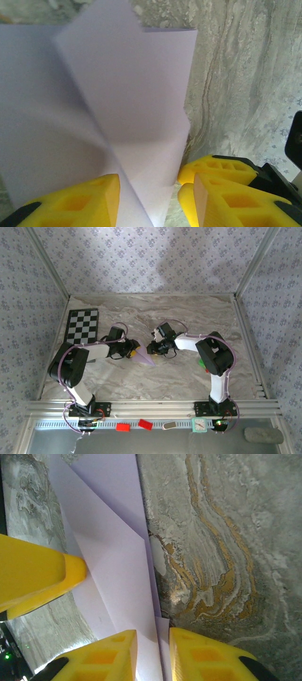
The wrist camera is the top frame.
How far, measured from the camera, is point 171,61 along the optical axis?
0.321ft

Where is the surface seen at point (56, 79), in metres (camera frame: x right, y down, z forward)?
(-0.032, -0.012, 0.061)

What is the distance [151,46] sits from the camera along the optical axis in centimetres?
8.4

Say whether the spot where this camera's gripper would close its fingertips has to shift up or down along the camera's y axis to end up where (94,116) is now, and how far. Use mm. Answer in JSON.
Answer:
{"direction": "up", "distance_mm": 34}

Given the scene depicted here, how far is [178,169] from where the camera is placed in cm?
16.2

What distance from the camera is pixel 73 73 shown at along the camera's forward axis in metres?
0.064

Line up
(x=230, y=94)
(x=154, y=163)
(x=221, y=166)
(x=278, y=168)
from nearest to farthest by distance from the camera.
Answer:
(x=154, y=163) → (x=221, y=166) → (x=230, y=94) → (x=278, y=168)

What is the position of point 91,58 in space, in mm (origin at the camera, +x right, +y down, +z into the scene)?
(-22, -20, 67)

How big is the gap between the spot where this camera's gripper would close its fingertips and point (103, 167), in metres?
0.028

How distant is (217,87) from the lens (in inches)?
5.95

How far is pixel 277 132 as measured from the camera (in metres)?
0.630

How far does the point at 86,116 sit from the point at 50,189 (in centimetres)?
3.5

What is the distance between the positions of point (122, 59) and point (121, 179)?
0.232 feet

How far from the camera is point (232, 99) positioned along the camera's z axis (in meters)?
0.189

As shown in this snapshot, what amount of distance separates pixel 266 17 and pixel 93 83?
169mm

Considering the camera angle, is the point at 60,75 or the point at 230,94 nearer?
the point at 60,75

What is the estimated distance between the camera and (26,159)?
0.065 metres

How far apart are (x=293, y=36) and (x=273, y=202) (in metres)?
0.284

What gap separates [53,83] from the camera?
0.061 meters

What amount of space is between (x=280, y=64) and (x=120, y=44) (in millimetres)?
286

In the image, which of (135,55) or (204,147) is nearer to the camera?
(135,55)

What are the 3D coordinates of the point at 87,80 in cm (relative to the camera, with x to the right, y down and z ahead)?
(-2.5, -1.2, 6.9)

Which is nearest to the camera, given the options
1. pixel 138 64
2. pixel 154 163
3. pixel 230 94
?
pixel 138 64

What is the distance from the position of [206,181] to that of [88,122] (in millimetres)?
56

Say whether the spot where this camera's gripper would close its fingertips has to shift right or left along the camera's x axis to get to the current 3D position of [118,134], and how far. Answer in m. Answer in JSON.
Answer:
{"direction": "left", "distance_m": 0.019}

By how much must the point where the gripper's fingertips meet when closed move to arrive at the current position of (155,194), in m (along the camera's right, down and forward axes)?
(0.001, 0.032, 0.061)

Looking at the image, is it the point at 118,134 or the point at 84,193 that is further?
the point at 118,134
